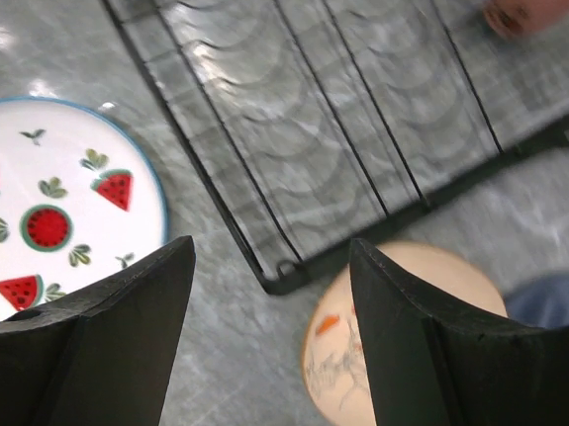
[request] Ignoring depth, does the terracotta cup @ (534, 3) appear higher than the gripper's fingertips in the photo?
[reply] Yes
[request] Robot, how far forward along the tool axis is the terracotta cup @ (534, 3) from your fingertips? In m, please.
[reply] Approx. 0.258 metres
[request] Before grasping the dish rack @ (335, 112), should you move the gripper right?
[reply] Yes
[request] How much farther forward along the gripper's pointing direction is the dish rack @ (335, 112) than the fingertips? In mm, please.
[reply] Approx. 214 millimetres
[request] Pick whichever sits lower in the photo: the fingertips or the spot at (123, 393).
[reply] The spot at (123, 393)
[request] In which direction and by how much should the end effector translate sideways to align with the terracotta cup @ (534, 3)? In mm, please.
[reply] 217 millimetres right
